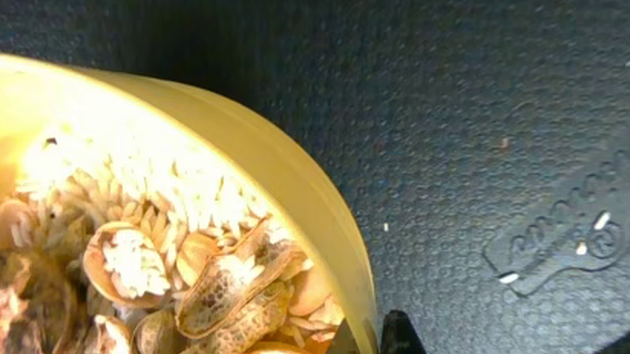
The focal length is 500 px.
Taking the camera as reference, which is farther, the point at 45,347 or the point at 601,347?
the point at 601,347

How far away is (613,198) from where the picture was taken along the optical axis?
160 mm

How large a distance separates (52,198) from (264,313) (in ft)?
0.220

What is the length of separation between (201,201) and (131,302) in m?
0.032

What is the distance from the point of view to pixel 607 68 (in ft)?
0.487

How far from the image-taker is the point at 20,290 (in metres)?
0.136

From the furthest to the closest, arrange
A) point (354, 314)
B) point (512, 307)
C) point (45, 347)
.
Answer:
point (512, 307), point (45, 347), point (354, 314)

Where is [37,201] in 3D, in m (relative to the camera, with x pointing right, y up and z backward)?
(-0.075, -0.007, -0.146)

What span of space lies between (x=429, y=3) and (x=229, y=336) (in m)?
0.108

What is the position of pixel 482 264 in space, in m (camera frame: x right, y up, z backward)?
(0.058, -0.030, -0.166)

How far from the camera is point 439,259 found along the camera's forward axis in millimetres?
165

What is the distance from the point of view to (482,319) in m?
0.172

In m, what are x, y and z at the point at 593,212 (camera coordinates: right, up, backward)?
(0.097, -0.012, -0.161)

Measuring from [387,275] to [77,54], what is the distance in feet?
0.375

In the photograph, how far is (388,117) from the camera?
152 mm

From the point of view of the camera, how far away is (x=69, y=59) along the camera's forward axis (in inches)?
5.81

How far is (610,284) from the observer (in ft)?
0.554

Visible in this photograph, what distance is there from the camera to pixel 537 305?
0.171 metres

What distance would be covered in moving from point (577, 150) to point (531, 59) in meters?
0.035

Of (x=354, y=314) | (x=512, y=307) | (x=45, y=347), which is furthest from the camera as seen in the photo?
(x=512, y=307)

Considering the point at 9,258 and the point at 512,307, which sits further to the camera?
the point at 512,307

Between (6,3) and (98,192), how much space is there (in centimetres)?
5.6
